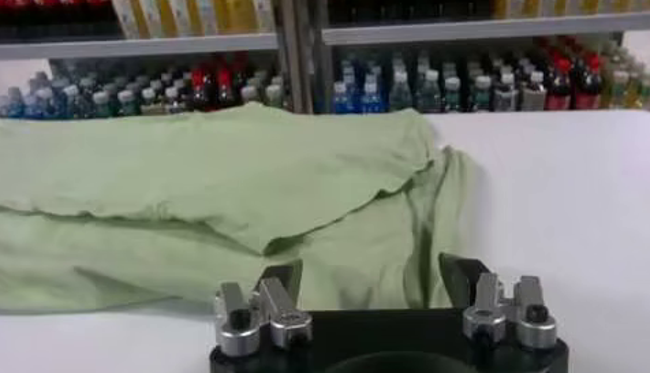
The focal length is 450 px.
[request] what is distance of the surface at 161,168 to the camera
Give it in m. Use a full sentence.
[reply] The depth of the surface at 161,168 is 0.429 meters.
[request] what is distance of the cloth at pixel 167,204 to the camera
Give it in m. Use a full sentence.
[reply] The depth of the cloth at pixel 167,204 is 0.370 meters.
[request] what is distance of the surface at 14,93 to the camera
Give it in m. Use a full sentence.
[reply] The depth of the surface at 14,93 is 1.395 meters.
[request] what is distance of the surface at 567,108 to the camera
Give it in m. Use a full sentence.
[reply] The depth of the surface at 567,108 is 1.137 meters.
[request] what is distance of the surface at 230,8 to the camera
Give it in m. Use a full sentence.
[reply] The depth of the surface at 230,8 is 1.154 meters.
